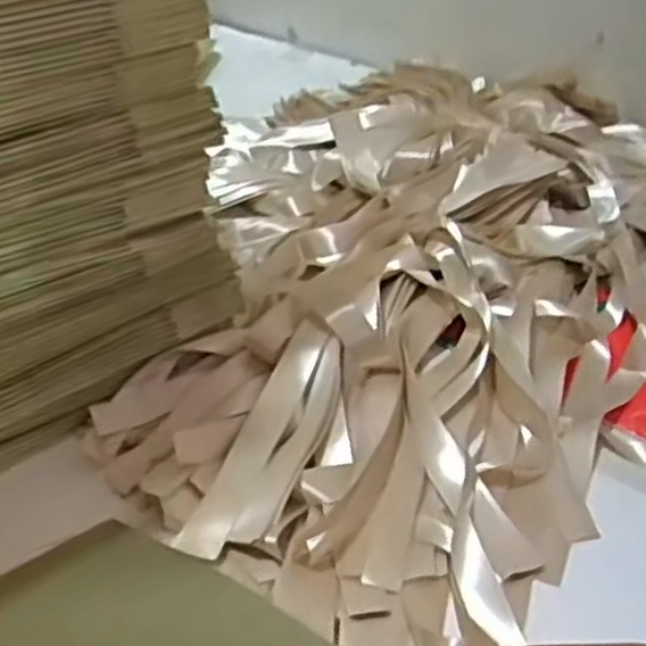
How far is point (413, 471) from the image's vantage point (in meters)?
0.601

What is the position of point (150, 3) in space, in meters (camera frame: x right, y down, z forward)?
(-0.099, -0.182, 0.565)

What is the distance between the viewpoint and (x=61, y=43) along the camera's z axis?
1.814 feet

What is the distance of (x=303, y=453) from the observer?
1.948 ft

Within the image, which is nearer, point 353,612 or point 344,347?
point 353,612

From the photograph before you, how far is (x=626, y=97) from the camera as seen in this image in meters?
1.027

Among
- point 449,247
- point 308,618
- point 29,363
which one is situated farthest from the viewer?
point 449,247

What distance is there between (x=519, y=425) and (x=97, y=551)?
30.7 cm

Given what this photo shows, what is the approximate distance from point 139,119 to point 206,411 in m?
0.197

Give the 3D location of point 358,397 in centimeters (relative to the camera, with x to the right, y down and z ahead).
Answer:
(2.7, 5.8, 66.4)

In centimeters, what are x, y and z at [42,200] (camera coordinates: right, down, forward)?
(-17.3, -7.2, 58.7)

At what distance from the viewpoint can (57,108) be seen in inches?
22.49

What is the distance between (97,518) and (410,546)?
214mm

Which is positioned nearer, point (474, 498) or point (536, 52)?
point (474, 498)

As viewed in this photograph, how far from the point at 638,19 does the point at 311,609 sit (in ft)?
2.495

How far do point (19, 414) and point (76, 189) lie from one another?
0.161m

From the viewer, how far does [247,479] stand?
58.1 cm

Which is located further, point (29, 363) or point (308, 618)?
point (29, 363)

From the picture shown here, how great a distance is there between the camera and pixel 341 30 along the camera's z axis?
1358mm

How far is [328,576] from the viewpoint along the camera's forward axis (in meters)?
0.530

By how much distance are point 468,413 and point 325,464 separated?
117mm

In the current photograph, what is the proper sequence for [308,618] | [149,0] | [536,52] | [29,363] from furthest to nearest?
1. [536,52]
2. [29,363]
3. [149,0]
4. [308,618]

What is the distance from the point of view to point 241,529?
0.550 meters
